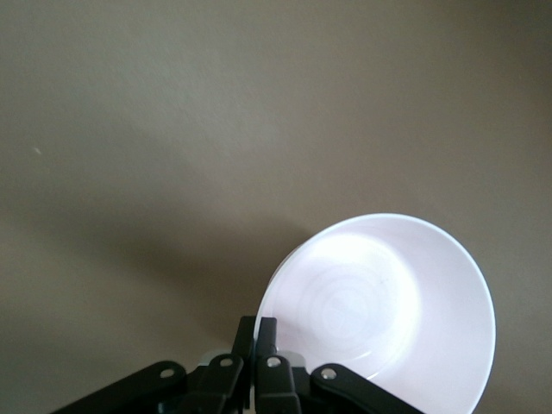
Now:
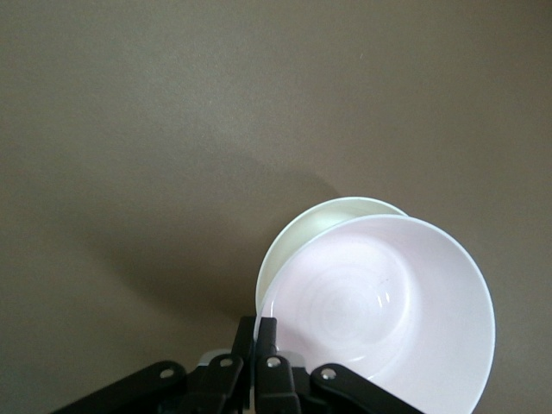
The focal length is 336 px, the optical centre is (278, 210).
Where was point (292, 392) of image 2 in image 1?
on the gripper
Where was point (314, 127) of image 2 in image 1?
[348, 199]
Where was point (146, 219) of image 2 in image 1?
[237, 286]
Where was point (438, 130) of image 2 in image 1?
[438, 184]
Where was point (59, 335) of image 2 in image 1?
hidden
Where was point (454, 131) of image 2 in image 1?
[450, 183]
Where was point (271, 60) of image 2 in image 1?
[313, 157]
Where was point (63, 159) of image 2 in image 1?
[174, 255]
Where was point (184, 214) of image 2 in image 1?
[263, 278]
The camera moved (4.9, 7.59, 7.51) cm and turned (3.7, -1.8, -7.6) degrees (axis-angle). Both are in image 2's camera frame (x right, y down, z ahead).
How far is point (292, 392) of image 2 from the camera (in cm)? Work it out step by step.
Same point in image 1: it moves with the camera, so can't triangulate
Estimated depth ≈ 9.6 cm
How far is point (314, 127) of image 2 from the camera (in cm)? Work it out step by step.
Same point in image 1: (348, 199)
Lens distortion: small
Without the rotation = (348, 199) rotated by (-3.7, 1.8, 7.6) degrees = (359, 231)
Disparity in y = 231 − 127 = 104 px
Pixels from centre = 231 − 210 = 21 px
Depth = (focal length × move down − pixels from centre × move ahead) / disparity = (336 × 7.59 − 21 × 7.51) / 104 = (2550.24 − 157.71) / 104 = 2392.53 / 104 = 23.0 cm
